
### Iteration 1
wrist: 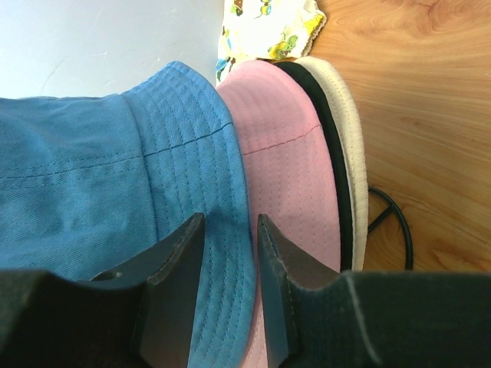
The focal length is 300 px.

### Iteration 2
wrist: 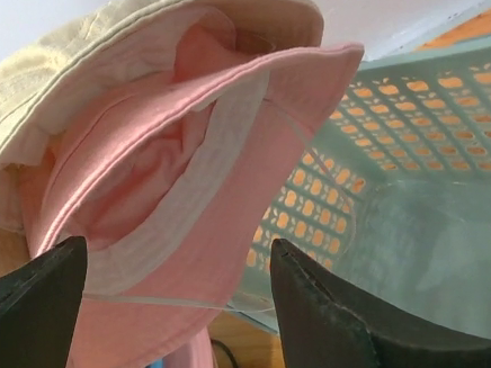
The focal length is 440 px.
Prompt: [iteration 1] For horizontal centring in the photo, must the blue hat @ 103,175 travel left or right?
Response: right

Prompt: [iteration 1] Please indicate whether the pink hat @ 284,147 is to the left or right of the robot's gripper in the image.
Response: right

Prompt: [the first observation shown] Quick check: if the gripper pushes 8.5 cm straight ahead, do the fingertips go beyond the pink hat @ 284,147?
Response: yes

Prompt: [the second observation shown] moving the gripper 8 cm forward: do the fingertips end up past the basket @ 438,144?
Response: no

